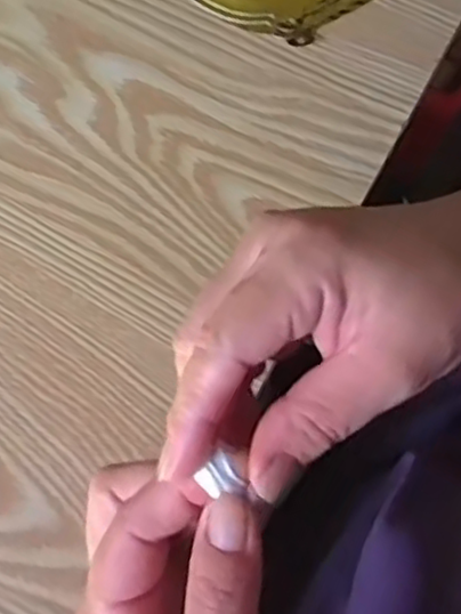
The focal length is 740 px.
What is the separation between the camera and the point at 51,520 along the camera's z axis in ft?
1.103

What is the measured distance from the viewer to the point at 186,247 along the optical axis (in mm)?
376

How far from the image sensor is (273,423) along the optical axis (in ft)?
0.782

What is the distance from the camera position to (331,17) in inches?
16.83

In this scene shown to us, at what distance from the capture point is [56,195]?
37.7 centimetres

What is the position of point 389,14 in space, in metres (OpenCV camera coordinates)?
(0.093, -0.172, 0.427)

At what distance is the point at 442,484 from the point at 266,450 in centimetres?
14.6

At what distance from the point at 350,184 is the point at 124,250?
0.401 ft

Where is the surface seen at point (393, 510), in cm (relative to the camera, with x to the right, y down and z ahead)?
(7.3, 9.0, 38.1)

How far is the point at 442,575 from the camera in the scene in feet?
1.117

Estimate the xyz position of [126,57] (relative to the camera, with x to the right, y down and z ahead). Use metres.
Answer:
(-0.059, -0.143, 0.405)

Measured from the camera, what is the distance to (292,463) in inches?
9.47

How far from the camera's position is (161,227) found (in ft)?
1.240

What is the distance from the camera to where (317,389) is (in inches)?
9.43

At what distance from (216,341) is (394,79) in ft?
0.823
